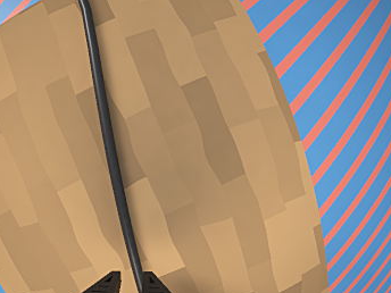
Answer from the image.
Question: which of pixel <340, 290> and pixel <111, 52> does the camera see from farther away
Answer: pixel <340, 290>

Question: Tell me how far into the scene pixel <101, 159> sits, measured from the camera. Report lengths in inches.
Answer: 5.4 inches

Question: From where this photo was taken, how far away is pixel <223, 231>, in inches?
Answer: 5.9 inches

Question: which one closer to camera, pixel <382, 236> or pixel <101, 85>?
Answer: pixel <101, 85>

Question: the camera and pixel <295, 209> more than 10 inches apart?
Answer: nope

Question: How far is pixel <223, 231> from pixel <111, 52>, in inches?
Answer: 5.1 inches

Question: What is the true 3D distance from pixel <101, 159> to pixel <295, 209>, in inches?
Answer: 5.1 inches

